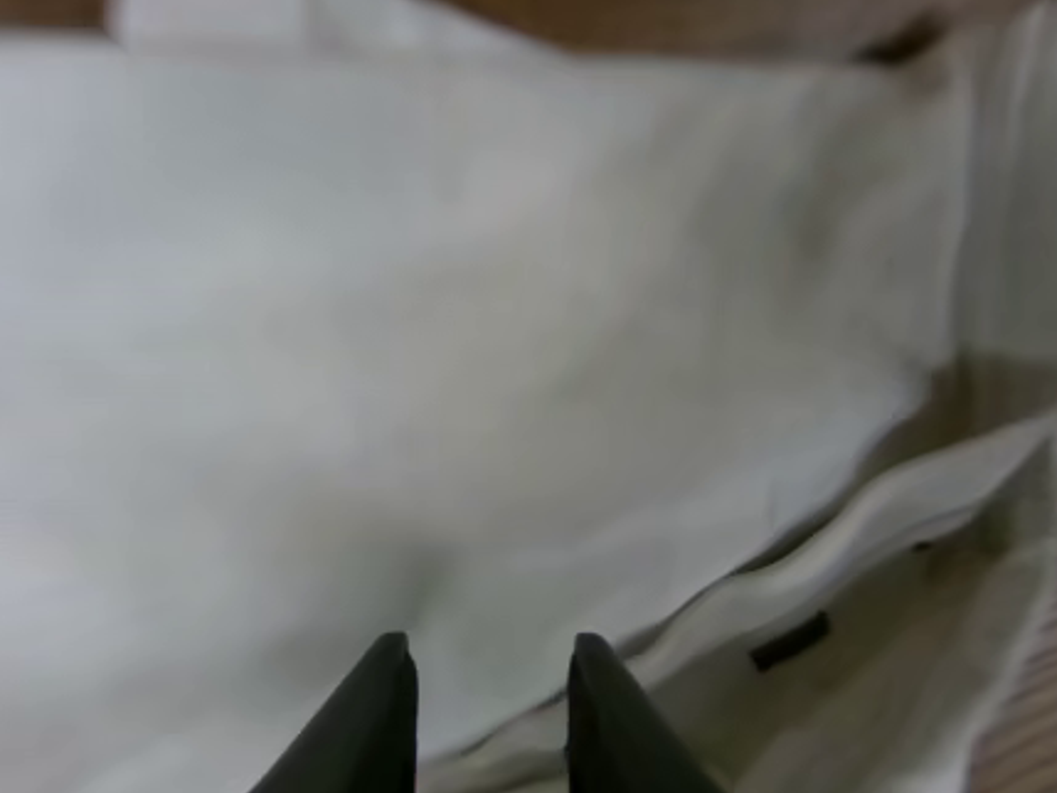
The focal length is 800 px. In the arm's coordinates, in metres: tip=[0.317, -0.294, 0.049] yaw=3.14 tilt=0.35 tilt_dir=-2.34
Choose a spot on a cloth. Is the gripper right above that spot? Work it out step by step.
Cloth: at (259, 353)
Where the gripper would land: (418, 505)
Offset right in the image ≈ -0.027 m
Offset up in the image ≈ 0.030 m
Image right, in the arm's axes = (cos(yaw), sin(yaw)) = (cos(3.14), sin(3.14)) = (-1.000, 0.002)
Image up, in the arm's axes = (-sin(yaw), cos(yaw)) = (-0.002, -1.000)
Move = offset right × image right + offset up × image up = -0.027 × (-1.000, 0.002) + 0.030 × (-0.002, -1.000) = (0.027, -0.030) m
New position = tip + move = (0.317, -0.294) + (0.027, -0.030) = (0.344, -0.324) m
Length of the move = √(0.027² + (-0.030)²) = 0.040 m
Lined up (within 0.02 m)? 0.040 ≥ 0.02, so no
